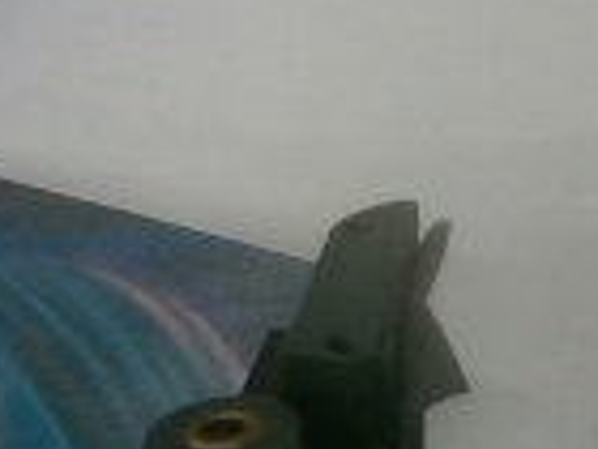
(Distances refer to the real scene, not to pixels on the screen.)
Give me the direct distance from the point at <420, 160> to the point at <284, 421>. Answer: The distance separating the point at <420, 160> and the point at <284, 421> is roughly 139 mm.
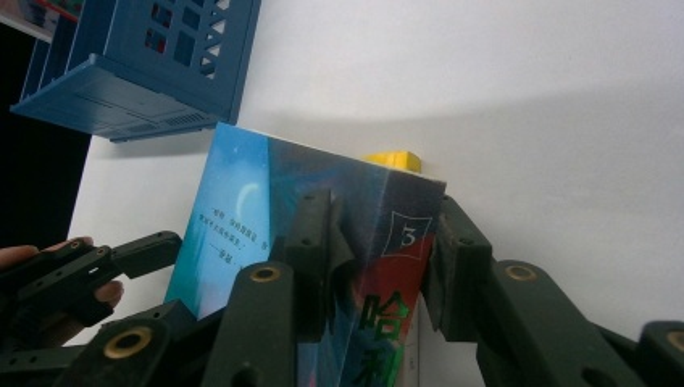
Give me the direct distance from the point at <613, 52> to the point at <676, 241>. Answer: The distance separating the point at <613, 52> and the point at <676, 241> is roughly 67 mm.
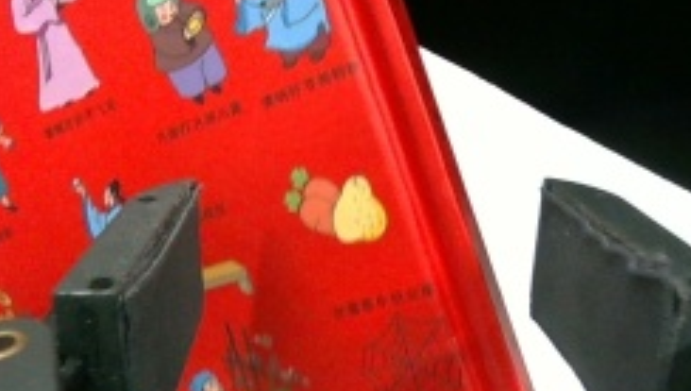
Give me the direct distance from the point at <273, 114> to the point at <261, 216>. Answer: The distance separating the point at <273, 114> and the point at <261, 216> is roughly 20 mm.
